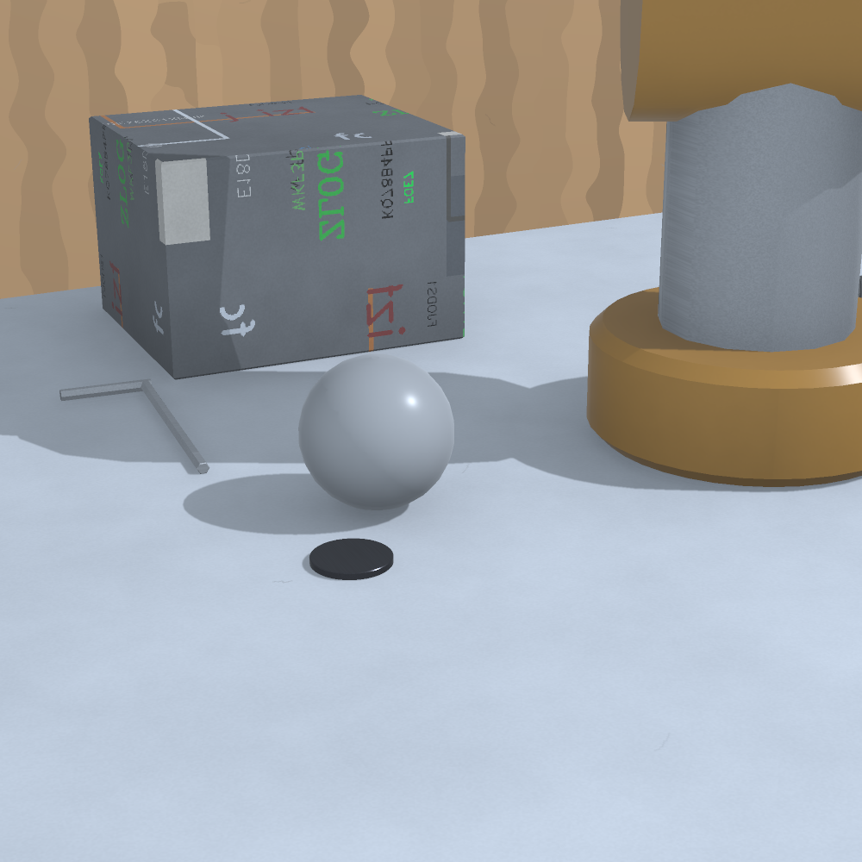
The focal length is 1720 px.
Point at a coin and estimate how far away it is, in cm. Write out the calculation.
Location: (351, 559)
Edges: (309, 559), (393, 559)
Size in pixels = 393 − 309 = 84 px
True size ≈ 2.1 cm
Distance from the camera = focal length × true size ÷ size in pixels = 1720 × 2.1 ÷ 84 = 43.0 cm
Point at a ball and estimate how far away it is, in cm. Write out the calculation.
Location: (376, 432)
Edges: (376, 353), (376, 509)
Size in pixels = 509 − 353 = 156 px
True size ≈ 4.2 cm
Distance from the camera = focal length × true size ÷ size in pixels = 1720 × 4.2 ÷ 156 = 46.3 cm
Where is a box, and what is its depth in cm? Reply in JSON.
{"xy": [278, 231], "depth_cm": 57.6}
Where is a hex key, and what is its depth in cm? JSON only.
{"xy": [153, 400], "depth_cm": 55.0}
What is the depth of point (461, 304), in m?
0.615
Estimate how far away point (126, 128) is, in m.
0.606
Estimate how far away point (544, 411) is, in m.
0.548
